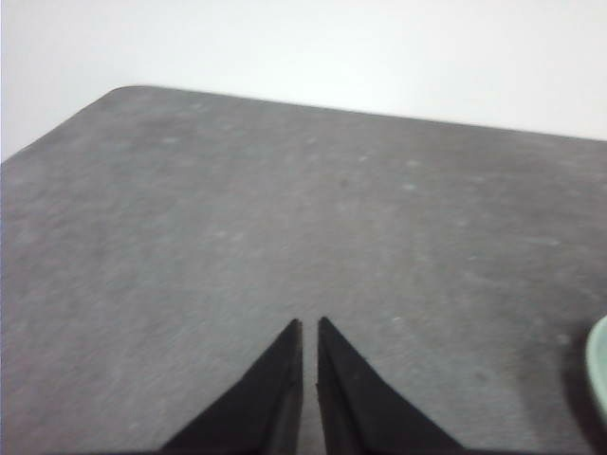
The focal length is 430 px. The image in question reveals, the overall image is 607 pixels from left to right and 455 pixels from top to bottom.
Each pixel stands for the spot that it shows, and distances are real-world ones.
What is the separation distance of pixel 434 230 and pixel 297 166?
0.582ft

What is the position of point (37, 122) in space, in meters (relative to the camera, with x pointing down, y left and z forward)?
(-0.174, 0.450, 0.713)

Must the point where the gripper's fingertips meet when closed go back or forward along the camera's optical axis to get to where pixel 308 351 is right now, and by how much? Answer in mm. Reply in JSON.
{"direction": "forward", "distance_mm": 149}

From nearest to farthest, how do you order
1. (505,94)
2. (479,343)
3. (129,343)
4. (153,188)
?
(129,343)
(479,343)
(153,188)
(505,94)

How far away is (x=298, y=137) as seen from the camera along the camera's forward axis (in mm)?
578

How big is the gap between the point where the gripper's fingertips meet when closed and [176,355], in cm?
16.3

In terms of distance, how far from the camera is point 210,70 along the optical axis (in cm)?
66.7

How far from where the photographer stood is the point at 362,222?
41.4 centimetres

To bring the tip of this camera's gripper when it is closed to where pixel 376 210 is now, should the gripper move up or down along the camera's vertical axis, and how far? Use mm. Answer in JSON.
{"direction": "up", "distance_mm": 47}

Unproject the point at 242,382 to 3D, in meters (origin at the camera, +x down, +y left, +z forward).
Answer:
(0.032, 0.014, 0.088)

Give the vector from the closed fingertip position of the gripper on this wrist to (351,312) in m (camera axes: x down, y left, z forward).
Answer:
(0.031, -0.028, 0.184)

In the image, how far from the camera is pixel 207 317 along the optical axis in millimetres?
286

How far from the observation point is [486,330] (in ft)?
1.011

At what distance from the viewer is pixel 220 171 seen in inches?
18.36

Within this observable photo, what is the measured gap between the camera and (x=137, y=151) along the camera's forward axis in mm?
482

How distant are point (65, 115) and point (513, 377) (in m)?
0.737

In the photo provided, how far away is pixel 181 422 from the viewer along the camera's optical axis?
8.77 inches

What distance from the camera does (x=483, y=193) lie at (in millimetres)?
499

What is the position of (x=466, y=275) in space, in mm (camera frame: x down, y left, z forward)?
(40, -130, 362)

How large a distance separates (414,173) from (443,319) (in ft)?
0.833

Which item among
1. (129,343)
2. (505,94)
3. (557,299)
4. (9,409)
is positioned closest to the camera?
(9,409)

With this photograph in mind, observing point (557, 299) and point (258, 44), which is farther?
point (258, 44)

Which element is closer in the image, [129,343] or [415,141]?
[129,343]

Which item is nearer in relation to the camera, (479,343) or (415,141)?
(479,343)

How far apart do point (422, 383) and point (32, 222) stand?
1.051 ft

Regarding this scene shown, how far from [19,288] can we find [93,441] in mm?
134

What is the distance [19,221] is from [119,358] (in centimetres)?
17.7
